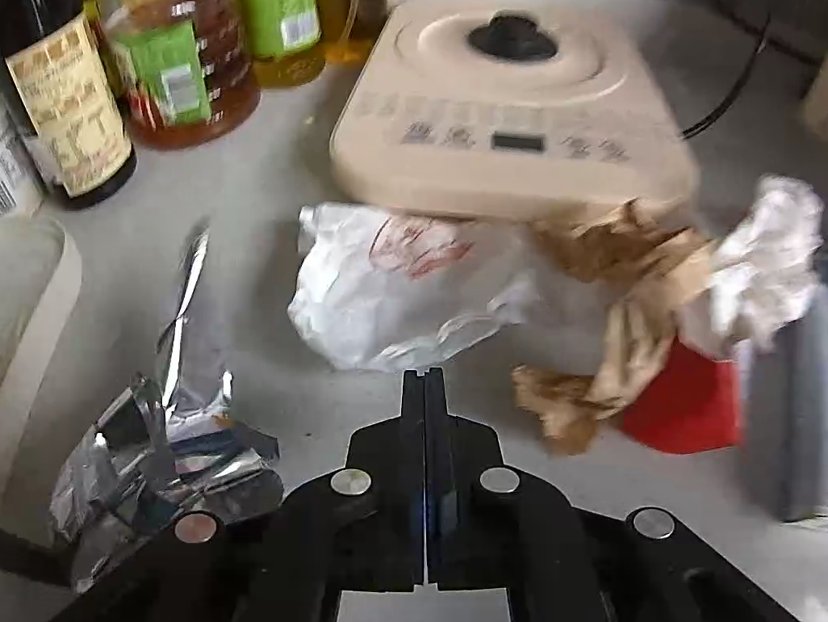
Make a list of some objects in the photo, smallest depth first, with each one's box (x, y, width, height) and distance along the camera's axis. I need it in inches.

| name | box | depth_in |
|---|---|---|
| crumpled brown paper | [512, 202, 200, 251] | 4.9 |
| red paper piece | [620, 339, 122, 115] | 5.2 |
| crumpled white tissue | [679, 175, 144, 185] | 6.2 |
| white plastic bag | [288, 203, 255, 169] | 7.0 |

